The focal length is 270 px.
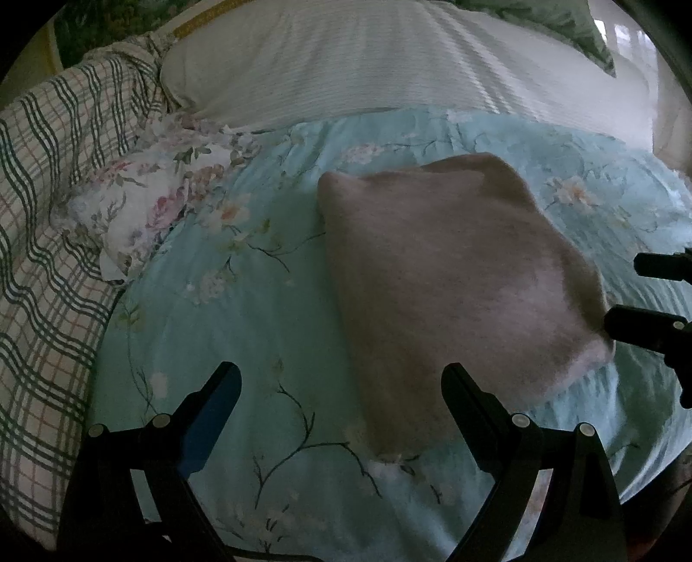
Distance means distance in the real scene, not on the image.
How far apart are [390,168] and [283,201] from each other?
0.172 m

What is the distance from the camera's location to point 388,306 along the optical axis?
0.192 metres

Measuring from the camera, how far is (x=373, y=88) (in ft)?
1.460

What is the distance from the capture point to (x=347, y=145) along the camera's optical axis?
435 millimetres

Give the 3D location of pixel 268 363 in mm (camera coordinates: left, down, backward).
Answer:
(65, 65, -227)

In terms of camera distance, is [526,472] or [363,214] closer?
[526,472]

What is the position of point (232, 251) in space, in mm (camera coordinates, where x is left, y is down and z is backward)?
(146, -53, -337)

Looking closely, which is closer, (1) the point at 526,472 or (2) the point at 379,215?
(1) the point at 526,472

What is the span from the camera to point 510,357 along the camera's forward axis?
157mm

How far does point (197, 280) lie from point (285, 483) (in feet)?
0.878

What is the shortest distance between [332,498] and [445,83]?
68.4cm

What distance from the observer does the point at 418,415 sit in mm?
151

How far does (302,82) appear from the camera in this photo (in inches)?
17.28

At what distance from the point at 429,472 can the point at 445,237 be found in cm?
19.2

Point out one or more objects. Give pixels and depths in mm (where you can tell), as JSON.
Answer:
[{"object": "garment", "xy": [454, 294], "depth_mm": 188}, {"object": "plaid blanket", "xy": [48, 242]}, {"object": "small floral cloth", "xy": [143, 203], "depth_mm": 362}, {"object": "striped pillow", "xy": [389, 65], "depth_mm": 396}, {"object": "teal floral sheet", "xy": [242, 346], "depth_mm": 243}]

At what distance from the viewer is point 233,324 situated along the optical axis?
262 mm

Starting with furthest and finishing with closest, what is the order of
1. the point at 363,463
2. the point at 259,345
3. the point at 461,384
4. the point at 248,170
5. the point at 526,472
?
1. the point at 248,170
2. the point at 259,345
3. the point at 363,463
4. the point at 461,384
5. the point at 526,472

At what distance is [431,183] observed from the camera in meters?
0.282
